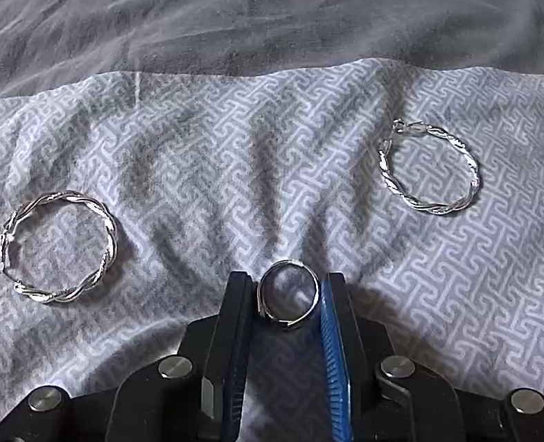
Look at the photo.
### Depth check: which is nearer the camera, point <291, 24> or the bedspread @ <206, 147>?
the bedspread @ <206, 147>

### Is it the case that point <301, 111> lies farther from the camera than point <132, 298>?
yes

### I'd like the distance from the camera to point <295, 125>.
15 centimeters

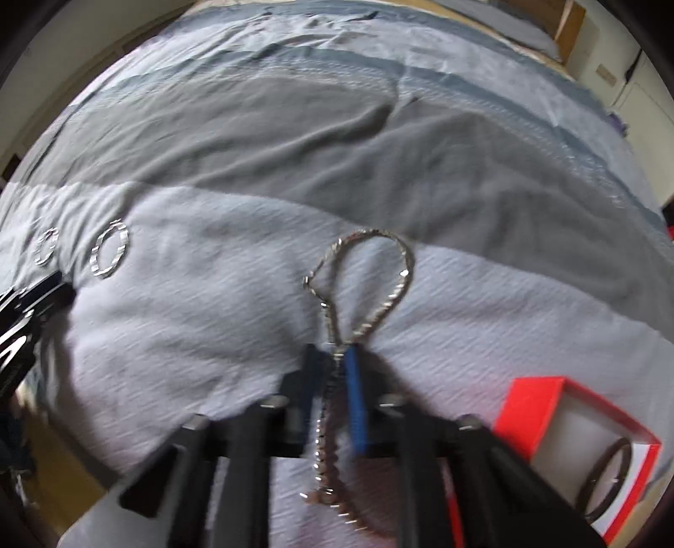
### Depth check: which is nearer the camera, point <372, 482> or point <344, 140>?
point <372, 482>

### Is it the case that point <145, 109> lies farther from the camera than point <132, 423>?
yes

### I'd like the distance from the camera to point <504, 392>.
10 centimeters

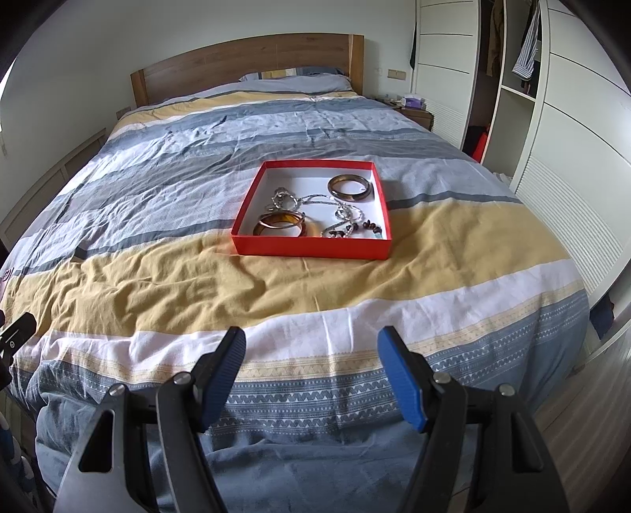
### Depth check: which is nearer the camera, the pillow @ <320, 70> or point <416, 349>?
point <416, 349>

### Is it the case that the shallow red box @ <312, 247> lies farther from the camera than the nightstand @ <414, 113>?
no

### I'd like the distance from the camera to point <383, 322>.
23 centimeters

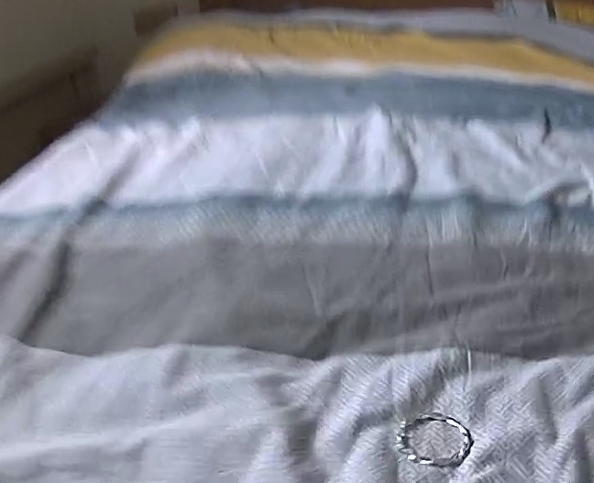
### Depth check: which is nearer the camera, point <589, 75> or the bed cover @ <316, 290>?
the bed cover @ <316, 290>

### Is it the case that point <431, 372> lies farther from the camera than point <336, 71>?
no

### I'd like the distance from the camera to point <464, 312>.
38 centimeters

